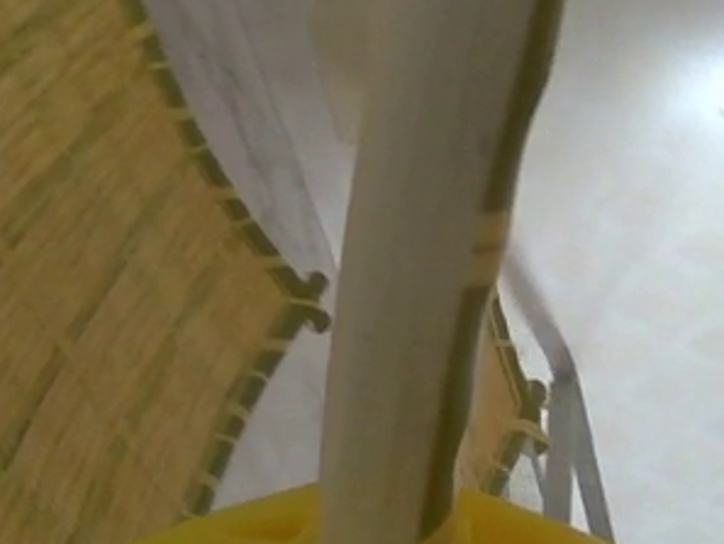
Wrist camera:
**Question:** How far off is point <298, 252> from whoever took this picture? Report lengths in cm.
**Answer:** approximately 47.1 centimetres

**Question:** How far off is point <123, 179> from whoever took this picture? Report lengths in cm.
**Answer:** approximately 29.4 centimetres

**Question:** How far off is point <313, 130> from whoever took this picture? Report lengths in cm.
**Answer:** approximately 47.1 centimetres

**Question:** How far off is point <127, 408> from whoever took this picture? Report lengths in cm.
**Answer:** approximately 27.9 centimetres

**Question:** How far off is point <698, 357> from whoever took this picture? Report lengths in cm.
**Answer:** approximately 51.0 centimetres

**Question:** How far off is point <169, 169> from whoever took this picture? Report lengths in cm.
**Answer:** approximately 31.8 centimetres

